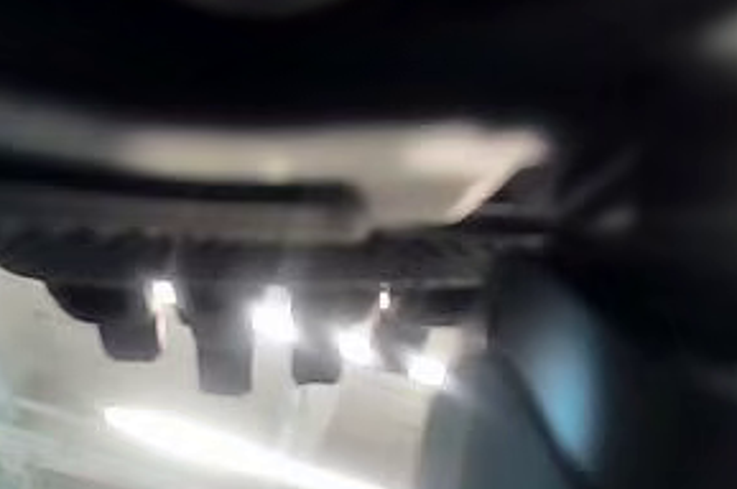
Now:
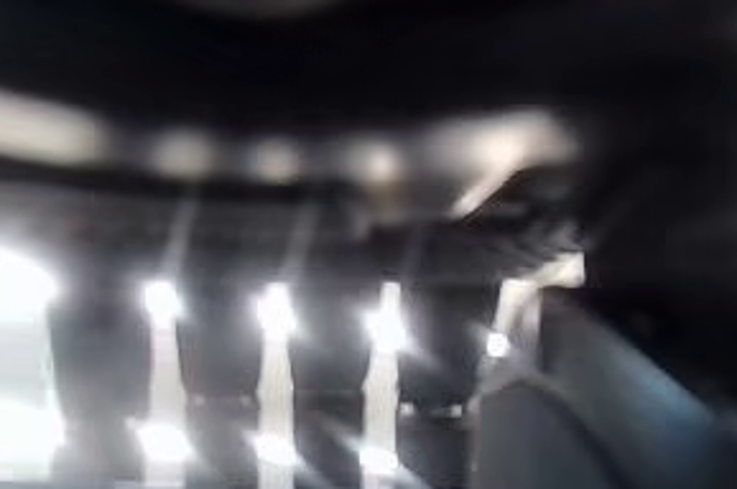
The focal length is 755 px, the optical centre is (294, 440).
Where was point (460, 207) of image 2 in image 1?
on the gripper
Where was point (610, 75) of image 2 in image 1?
on the gripper
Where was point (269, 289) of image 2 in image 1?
on the gripper
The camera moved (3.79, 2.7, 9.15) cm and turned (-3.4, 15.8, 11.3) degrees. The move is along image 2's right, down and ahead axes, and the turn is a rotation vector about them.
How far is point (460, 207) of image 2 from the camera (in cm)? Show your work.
Match in image 1: it moves with the camera, so can't triangulate
Estimated depth ≈ 5.8 cm
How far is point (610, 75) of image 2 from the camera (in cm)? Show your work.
Match in image 1: it moves with the camera, so can't triangulate
Estimated depth ≈ 4.9 cm
